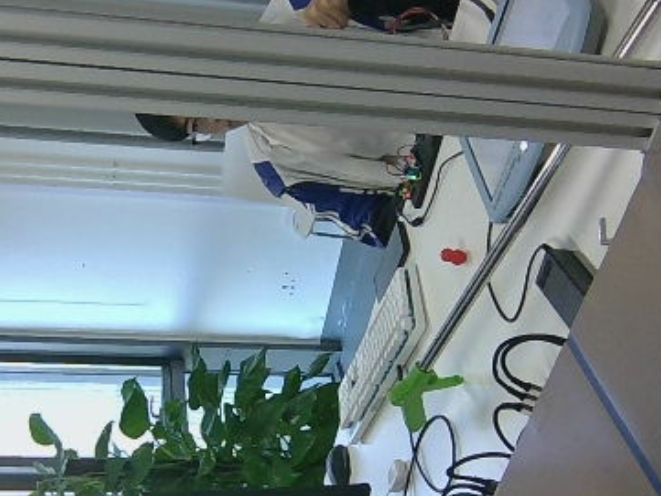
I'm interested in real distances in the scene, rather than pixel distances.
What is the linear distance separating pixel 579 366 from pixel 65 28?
0.532m

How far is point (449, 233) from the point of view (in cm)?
129.6

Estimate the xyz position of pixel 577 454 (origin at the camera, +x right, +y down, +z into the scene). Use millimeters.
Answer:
(225, 189, 789)

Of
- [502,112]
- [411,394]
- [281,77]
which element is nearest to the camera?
[281,77]

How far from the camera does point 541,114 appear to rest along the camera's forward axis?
0.639 metres

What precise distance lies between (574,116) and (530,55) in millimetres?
58

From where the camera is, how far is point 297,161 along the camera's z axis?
5.716 feet

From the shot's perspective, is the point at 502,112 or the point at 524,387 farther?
the point at 524,387

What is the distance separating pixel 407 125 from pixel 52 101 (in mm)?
247

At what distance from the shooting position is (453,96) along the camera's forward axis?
0.619 m

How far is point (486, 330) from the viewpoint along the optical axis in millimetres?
1147

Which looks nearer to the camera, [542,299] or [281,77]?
[281,77]

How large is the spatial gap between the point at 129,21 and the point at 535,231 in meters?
0.628

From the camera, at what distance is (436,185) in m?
1.363

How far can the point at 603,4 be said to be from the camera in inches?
37.25

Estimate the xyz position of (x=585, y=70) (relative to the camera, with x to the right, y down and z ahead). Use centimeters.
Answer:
(17.8, -12.4, 63.2)

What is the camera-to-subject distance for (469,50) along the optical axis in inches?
24.13

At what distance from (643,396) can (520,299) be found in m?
0.360

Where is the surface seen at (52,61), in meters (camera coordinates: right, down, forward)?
(-0.181, -0.121, 0.550)

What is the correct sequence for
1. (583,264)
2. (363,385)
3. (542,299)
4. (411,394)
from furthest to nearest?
(363,385) > (411,394) > (542,299) > (583,264)

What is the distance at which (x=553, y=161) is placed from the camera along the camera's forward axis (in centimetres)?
93.5

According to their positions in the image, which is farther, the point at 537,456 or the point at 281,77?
the point at 537,456

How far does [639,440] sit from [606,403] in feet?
0.177
